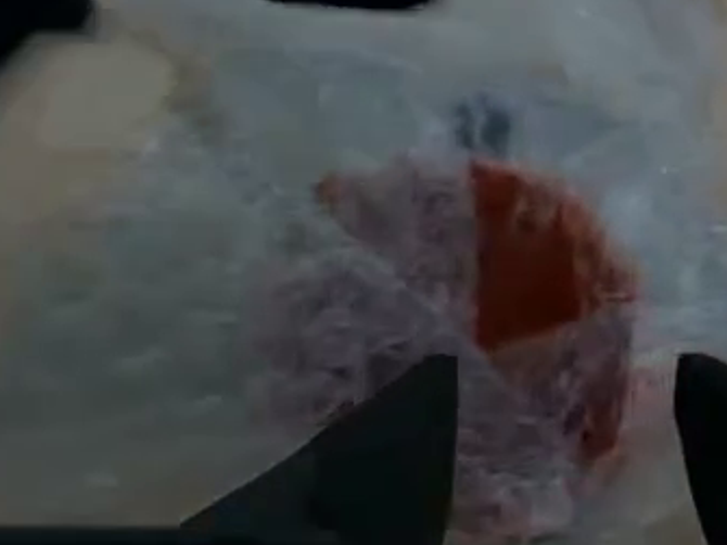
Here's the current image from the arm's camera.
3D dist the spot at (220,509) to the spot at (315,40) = 27.7 centimetres
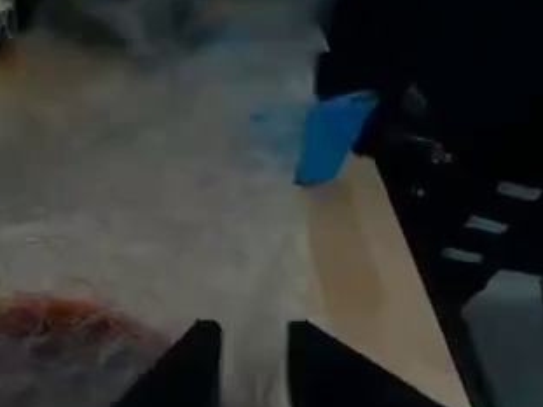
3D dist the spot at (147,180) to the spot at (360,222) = 14.8 centimetres
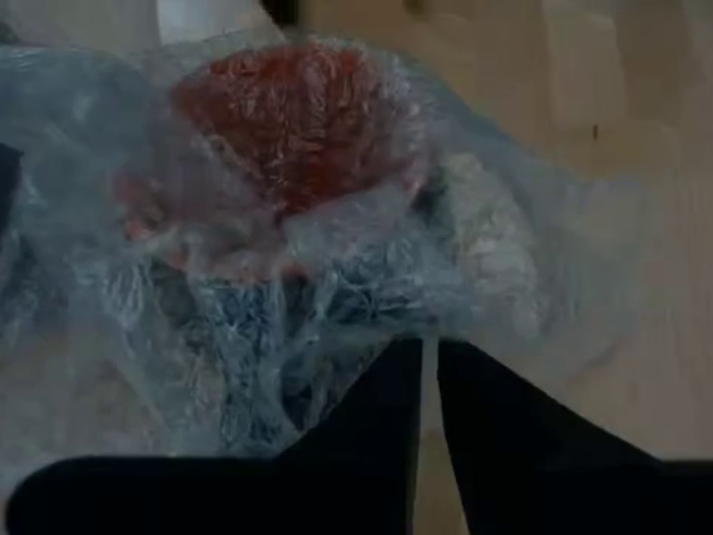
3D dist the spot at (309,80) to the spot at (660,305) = 17.0 centimetres
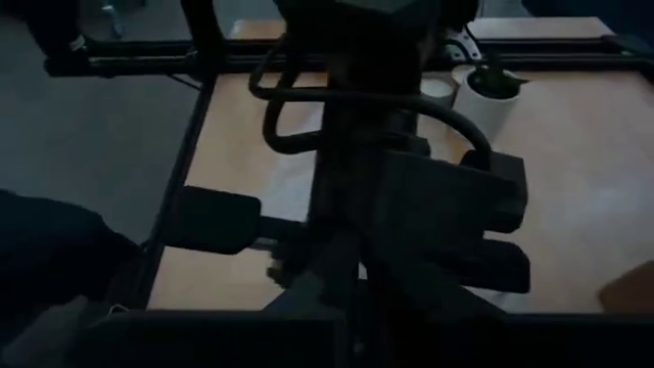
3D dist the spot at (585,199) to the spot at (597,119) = 17.7 centimetres
